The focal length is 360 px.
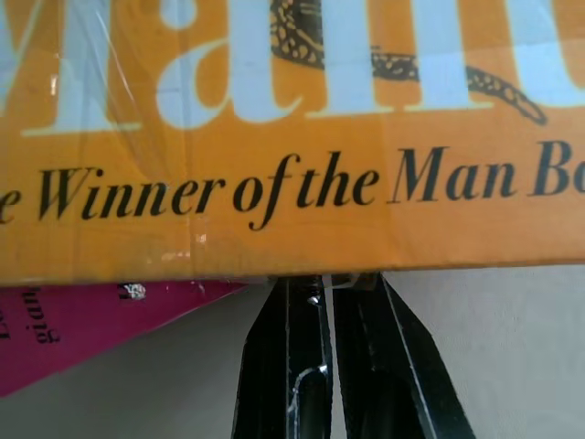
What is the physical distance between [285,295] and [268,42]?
4.7 centimetres

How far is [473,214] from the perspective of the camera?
2.21 inches

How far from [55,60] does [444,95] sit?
0.067 metres

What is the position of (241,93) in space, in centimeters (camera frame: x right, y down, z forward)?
(-0.8, -2.1, 5.9)

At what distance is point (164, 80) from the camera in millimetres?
60

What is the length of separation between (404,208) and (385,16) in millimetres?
33

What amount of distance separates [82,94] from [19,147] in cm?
1.4

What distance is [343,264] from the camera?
57mm

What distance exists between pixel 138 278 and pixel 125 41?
4.1 cm

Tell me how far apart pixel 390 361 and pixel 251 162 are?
4.1cm

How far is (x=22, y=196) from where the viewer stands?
0.197 ft

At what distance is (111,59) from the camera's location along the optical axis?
0.202 ft

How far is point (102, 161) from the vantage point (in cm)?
6.0

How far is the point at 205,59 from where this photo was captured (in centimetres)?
6.0

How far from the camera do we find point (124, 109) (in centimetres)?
6.0

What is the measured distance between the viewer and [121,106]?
0.060 meters

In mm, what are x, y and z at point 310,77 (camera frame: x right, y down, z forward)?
(3, -23, 59)

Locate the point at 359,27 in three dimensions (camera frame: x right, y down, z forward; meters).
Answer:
(0.012, -0.032, 0.060)
